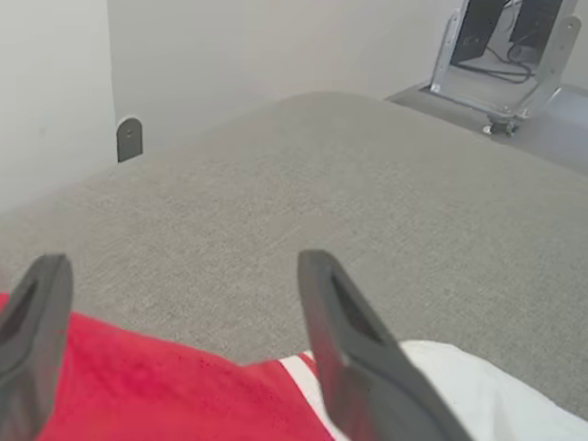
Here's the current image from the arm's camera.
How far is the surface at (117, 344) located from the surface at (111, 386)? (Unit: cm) 2.0
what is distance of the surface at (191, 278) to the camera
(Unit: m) 0.312
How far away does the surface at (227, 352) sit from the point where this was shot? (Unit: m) 0.276
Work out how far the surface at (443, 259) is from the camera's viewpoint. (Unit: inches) 13.9
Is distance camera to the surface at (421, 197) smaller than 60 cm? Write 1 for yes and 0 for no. 1
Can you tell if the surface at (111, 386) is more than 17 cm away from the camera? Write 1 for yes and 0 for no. 1
